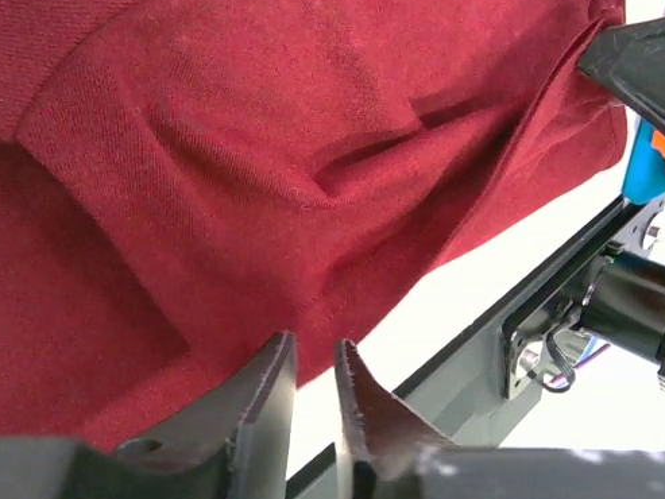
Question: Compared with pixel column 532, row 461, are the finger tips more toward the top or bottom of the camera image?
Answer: Top.

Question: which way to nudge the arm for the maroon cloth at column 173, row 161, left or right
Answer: Left.

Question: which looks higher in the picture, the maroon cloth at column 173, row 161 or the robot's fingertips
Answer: The maroon cloth at column 173, row 161.

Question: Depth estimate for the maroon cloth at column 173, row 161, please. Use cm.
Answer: ~12.4cm.

